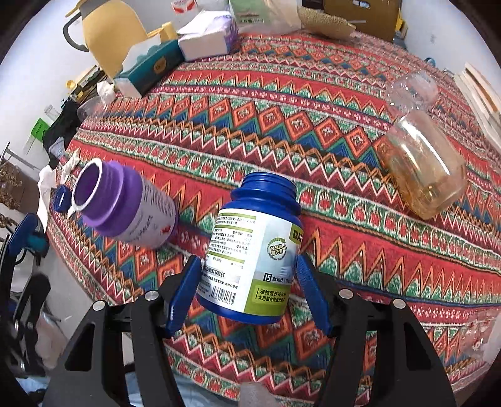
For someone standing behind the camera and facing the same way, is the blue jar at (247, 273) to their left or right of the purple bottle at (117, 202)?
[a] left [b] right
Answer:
b
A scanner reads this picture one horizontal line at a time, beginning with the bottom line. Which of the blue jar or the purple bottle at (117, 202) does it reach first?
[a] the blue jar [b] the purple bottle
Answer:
a
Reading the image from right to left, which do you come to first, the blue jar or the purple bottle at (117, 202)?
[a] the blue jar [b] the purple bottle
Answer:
a
